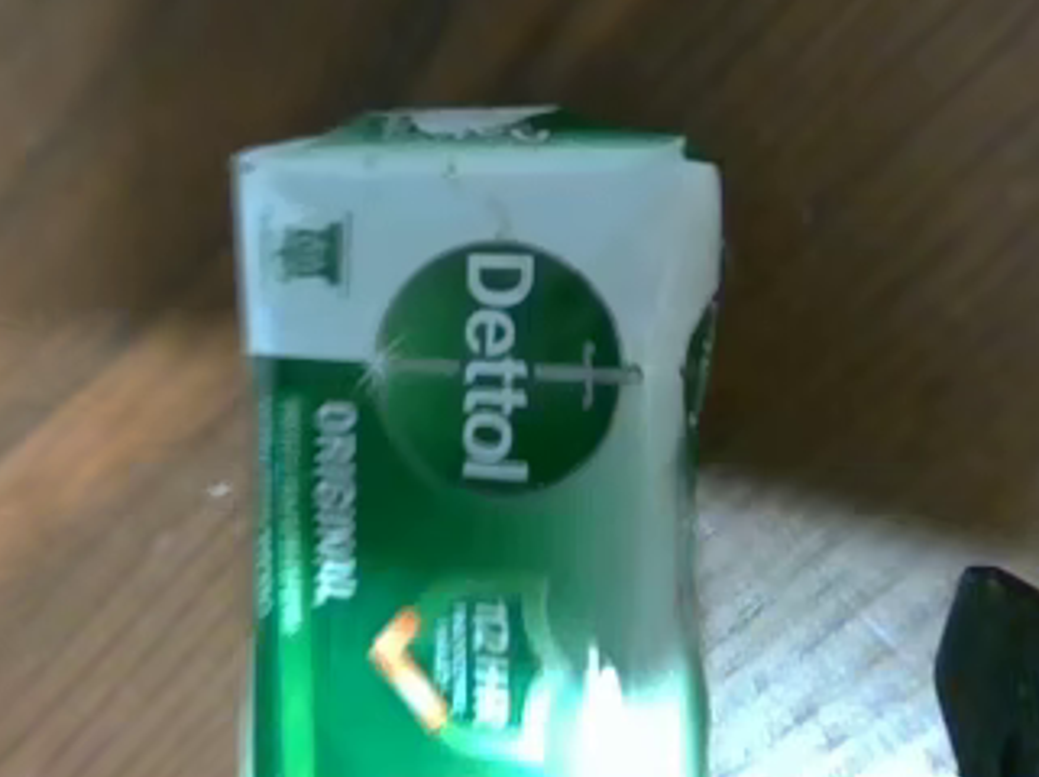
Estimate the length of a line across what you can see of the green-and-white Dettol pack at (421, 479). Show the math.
True size: about 4.9 cm
Edges: (263, 479), (691, 479)
Size in pixels = 691 - 263 = 428 px
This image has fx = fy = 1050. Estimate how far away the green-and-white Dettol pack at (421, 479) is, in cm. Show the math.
Distance from the camera = focal length * true size / size in pixels = 1050 * 4.9 / 428 = 12.0 cm
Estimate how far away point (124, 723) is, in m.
0.164
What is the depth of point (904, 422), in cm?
13.1
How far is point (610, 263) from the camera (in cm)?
11.2
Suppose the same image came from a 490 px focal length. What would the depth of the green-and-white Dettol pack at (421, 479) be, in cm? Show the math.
Distance from the camera = focal length * true size / size in pixels = 490 * 4.9 / 428 = 5.6 cm
